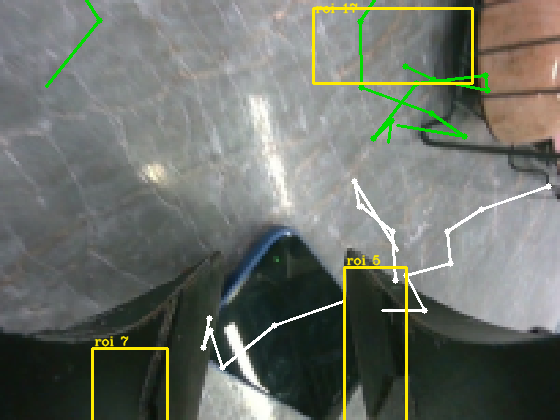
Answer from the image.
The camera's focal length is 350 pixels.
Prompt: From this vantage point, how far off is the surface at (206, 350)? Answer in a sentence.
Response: In this image, the depth of the surface at (206, 350) is roughly 120 mm.

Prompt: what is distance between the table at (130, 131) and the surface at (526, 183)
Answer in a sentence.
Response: Taking depth into account, the table at (130, 131) and the surface at (526, 183) are 423 mm apart.

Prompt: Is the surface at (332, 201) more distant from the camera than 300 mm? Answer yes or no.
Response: No

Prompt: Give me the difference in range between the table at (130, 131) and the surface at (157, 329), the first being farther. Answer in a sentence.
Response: Depth-wise, the table at (130, 131) exceeds the surface at (157, 329) by 44 mm.

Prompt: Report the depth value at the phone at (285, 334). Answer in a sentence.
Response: The phone at (285, 334) has a depth from the camera of 177 mm.

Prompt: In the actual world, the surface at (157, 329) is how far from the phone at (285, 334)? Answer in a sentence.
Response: The vector from the surface at (157, 329) to the phone at (285, 334) has a length of 113 mm.

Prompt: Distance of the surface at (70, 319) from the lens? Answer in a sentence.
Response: The depth of the surface at (70, 319) is 119 mm.

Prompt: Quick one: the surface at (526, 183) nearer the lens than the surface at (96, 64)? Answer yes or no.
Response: No

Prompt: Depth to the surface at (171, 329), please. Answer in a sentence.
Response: The depth of the surface at (171, 329) is 84 mm.

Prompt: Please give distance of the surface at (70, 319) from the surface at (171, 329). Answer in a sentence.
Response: The estimated distance from the surface at (171, 329) to the surface at (70, 319) is 58 mm.

